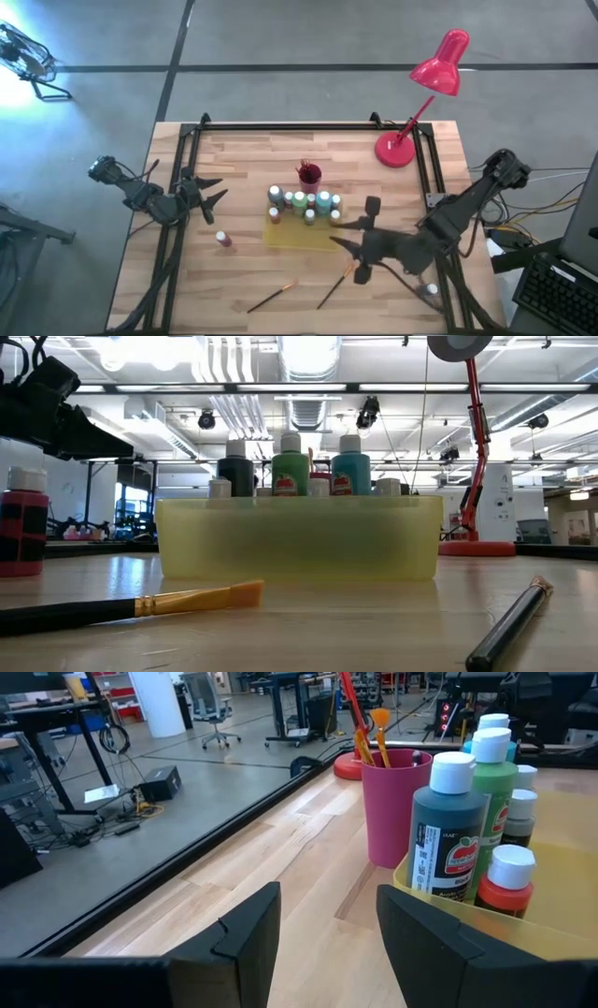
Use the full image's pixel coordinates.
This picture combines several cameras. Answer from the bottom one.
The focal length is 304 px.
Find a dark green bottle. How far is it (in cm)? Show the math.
Location: (448, 834)
Endpoints: (430, 893), (461, 752)
Size in pixels = √((461 - 430)² + (893 - 752)²) = 144 px
Physical size ≈ 10.6 cm
Distance from the camera = focal length · physical size / size in pixels = 304 · 10.6 / 144 = 22.4 cm
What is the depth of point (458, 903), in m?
0.22
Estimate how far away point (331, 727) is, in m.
3.60
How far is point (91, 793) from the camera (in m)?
2.59
